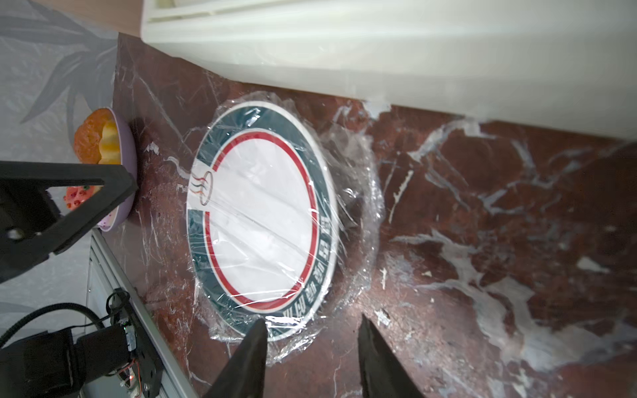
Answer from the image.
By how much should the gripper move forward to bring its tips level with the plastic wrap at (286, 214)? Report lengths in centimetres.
Around 9.3 centimetres.
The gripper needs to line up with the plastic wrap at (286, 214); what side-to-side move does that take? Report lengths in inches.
Left by 0.8 inches.
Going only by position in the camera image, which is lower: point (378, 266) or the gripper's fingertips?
The gripper's fingertips.
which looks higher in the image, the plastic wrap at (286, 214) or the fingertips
The plastic wrap at (286, 214).
